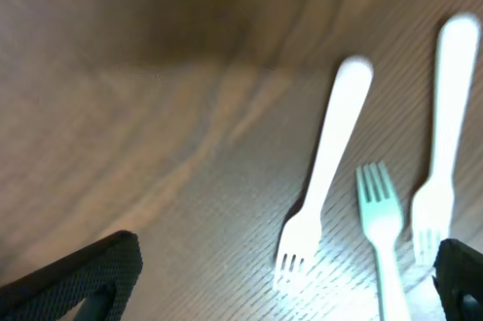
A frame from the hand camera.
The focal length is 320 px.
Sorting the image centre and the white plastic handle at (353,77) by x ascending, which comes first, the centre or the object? the centre
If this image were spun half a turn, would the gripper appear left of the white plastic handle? no
